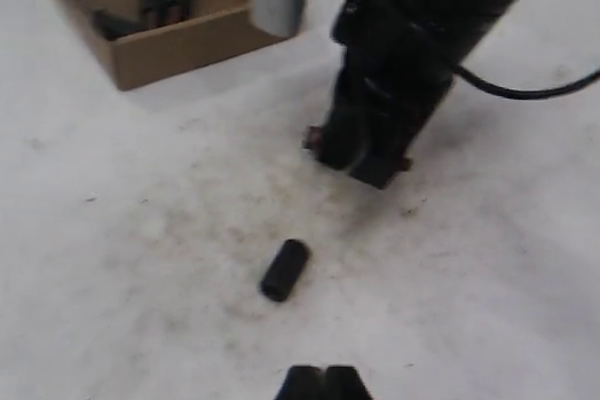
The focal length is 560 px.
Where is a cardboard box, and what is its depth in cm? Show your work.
Pixel: (220, 33)
Edges: (89, 45), (268, 45)
Size in the image = 268 - 89 = 179 px
True size ≈ 12.7 cm
Depth = focal length * true size / size in the image = 560 * 12.7 / 179 = 39.7 cm
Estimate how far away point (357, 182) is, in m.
0.379
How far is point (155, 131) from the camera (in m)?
0.371
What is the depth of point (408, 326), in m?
0.327
